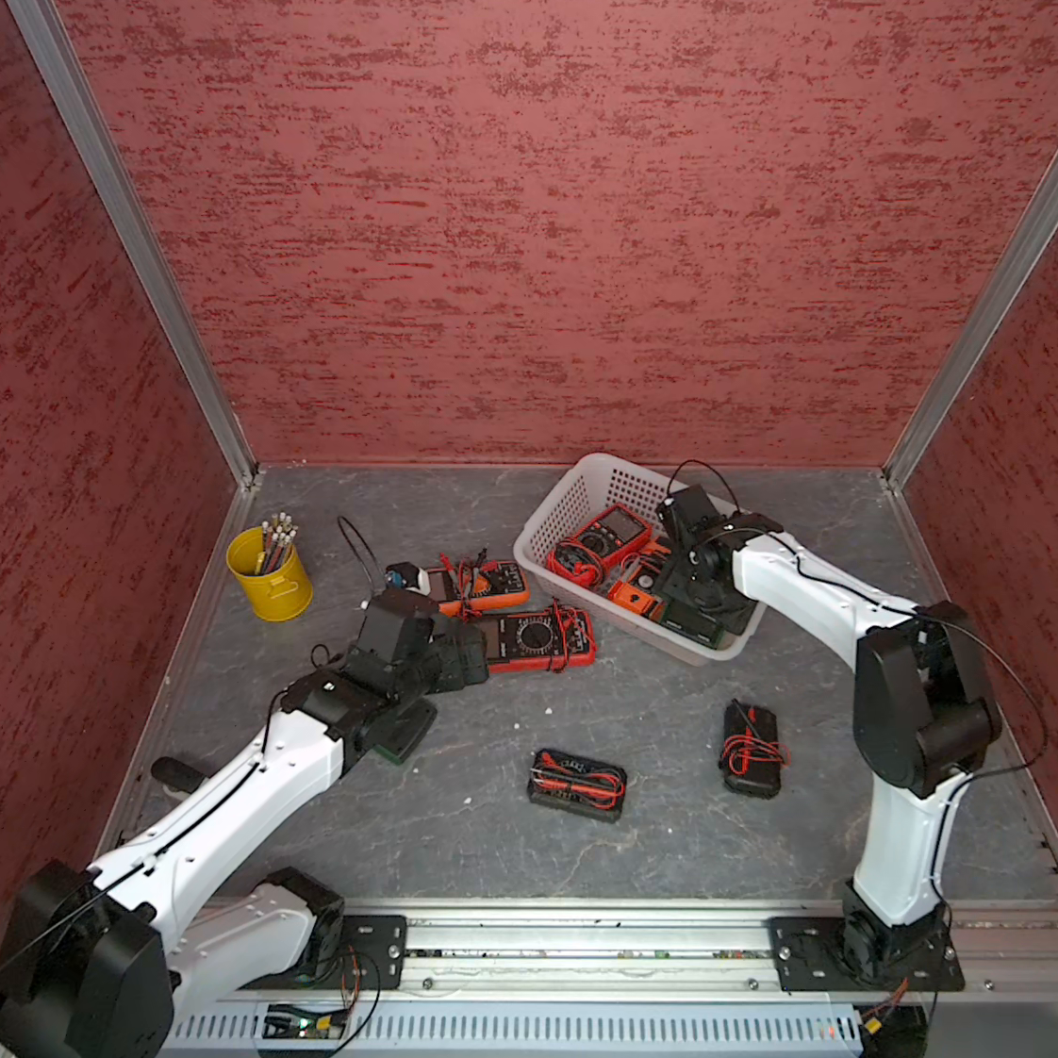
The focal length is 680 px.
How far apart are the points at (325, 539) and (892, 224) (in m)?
0.955
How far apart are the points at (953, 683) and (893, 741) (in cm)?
6.5
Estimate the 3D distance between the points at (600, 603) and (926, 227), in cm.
67.5
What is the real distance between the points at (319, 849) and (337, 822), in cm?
3.5
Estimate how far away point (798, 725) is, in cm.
92.9
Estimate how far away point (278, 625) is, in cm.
102.5
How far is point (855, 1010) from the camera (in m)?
0.732
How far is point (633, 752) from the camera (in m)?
0.911
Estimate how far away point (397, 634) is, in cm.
62.3
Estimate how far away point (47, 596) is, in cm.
77.6
